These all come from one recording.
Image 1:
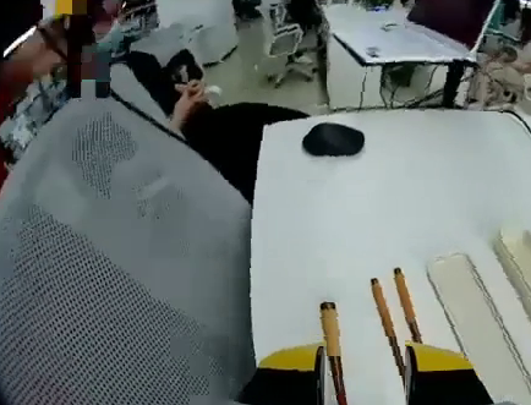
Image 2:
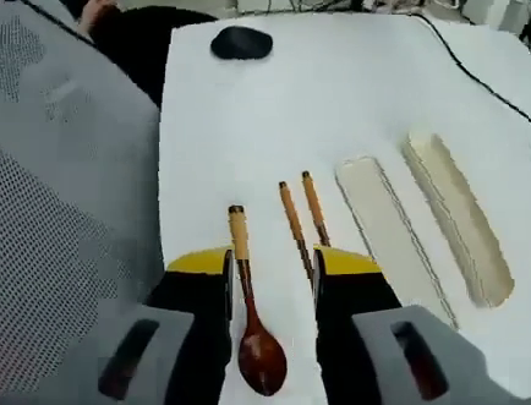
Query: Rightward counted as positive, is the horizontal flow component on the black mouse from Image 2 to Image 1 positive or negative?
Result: Positive
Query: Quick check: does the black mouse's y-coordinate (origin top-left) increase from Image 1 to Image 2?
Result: No
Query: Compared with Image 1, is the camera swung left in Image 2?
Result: No
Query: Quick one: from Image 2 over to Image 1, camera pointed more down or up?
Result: Up
